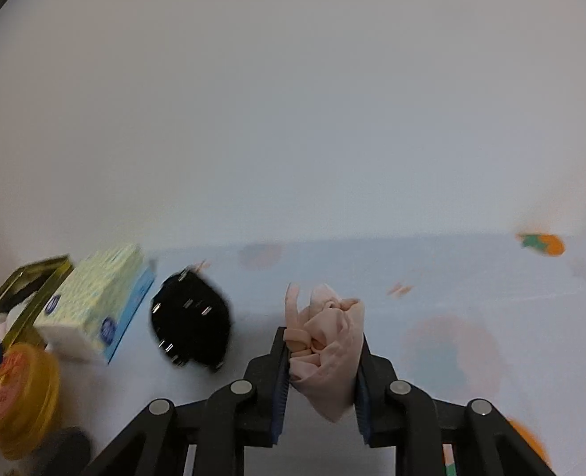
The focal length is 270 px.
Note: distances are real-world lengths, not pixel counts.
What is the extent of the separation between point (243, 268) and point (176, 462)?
22.9 cm

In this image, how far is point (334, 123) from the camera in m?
0.26

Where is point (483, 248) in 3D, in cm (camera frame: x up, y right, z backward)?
(-0.8, 22.3, -26.6)

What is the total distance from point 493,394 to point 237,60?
0.35m

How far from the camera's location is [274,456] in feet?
0.38

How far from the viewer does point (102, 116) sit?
25.4 cm

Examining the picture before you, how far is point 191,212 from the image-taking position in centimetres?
32.0

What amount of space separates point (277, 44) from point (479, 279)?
0.30 meters

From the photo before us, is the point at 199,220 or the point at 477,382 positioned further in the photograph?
the point at 199,220

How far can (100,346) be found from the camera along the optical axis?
0.18m

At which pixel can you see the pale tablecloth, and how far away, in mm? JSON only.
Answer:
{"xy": [514, 336], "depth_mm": 156}

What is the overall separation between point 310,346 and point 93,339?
205 millimetres

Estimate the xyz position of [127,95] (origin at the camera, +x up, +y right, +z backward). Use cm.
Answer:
(16.9, -19.4, -24.3)

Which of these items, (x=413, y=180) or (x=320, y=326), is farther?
(x=413, y=180)

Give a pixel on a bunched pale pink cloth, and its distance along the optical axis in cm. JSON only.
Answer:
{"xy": [329, 350], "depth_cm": 8.5}

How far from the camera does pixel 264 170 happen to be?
288 mm

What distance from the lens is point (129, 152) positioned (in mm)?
280

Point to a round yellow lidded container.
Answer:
[16,398]

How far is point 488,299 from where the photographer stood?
197 mm

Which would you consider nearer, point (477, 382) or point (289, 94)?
point (477, 382)
